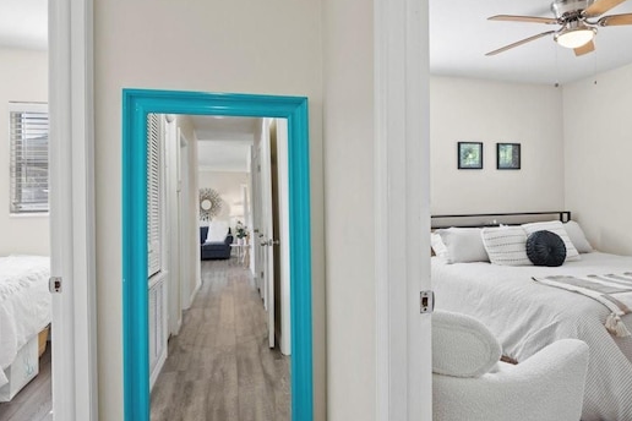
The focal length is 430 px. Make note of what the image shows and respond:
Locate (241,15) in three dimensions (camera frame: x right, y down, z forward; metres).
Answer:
(-0.34, -0.90, 1.98)

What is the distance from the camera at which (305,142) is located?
79.0 inches

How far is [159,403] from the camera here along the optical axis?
6.71ft

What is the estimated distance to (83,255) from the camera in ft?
5.91

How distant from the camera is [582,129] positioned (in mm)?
4802

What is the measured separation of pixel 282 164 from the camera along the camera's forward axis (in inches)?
81.5

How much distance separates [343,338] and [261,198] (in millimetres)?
798

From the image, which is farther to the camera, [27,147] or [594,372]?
[27,147]

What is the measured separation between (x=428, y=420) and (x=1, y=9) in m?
3.69

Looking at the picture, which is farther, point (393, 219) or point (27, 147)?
point (27, 147)

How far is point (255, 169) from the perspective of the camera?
6.94ft

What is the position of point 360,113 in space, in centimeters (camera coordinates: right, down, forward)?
(15, -33, 143)

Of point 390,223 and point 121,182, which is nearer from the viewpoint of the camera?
point 390,223

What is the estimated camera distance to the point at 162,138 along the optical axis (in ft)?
6.63

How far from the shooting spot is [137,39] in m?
1.91

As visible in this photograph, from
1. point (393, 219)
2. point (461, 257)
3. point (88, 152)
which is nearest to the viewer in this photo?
point (393, 219)

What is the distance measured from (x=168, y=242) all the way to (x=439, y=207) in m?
3.32

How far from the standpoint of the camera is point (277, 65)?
2.01m

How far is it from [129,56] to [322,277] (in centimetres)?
131

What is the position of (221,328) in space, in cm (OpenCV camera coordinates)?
(-46, 58, 217)

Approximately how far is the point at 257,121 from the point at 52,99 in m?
0.82

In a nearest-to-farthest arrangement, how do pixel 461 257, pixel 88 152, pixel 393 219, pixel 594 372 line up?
1. pixel 393 219
2. pixel 88 152
3. pixel 594 372
4. pixel 461 257

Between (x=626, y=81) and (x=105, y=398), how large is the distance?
520 cm
